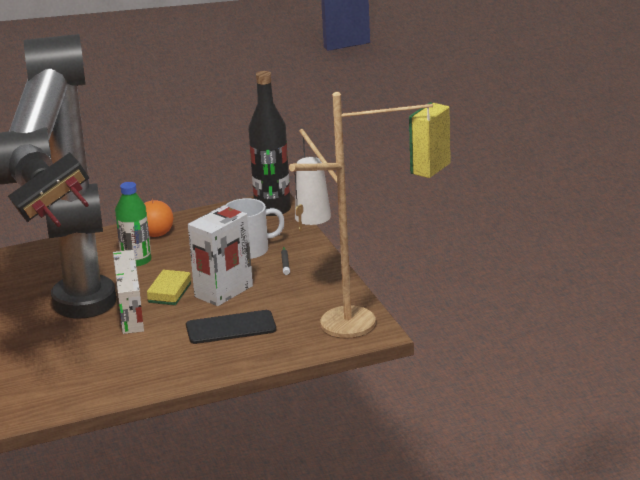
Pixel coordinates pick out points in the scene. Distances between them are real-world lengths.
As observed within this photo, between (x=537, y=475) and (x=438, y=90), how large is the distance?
2.167m

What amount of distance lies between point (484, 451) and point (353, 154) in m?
1.628

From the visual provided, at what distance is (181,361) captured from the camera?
332.7 centimetres

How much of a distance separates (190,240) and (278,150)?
1.218 ft

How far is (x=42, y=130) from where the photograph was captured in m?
3.259

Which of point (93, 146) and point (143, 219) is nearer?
point (143, 219)

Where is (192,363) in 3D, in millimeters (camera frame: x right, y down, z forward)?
(-228, 221, 3319)

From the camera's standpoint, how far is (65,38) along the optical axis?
3.322 m

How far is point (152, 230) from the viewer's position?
3.727 metres

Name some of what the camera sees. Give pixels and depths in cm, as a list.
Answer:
- box (220, 255): 346.1 cm

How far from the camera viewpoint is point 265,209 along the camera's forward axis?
11.993 ft

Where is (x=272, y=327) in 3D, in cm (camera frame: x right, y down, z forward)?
(-8.7, 16.0, 340.1)

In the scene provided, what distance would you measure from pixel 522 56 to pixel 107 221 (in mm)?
1686

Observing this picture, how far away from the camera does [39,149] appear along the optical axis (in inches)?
127.02

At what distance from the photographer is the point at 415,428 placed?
4.279 meters

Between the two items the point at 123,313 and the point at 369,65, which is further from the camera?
the point at 369,65

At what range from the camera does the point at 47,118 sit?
3.279 m

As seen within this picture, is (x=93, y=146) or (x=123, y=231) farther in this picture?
(x=93, y=146)
